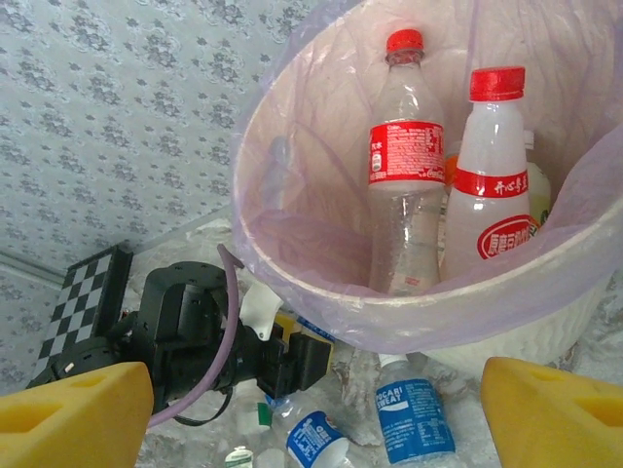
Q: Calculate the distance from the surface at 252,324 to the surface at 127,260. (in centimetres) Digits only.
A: 56.5
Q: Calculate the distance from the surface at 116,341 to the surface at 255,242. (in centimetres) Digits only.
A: 19.2
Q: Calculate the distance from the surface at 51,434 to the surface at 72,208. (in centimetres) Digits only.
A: 84.3
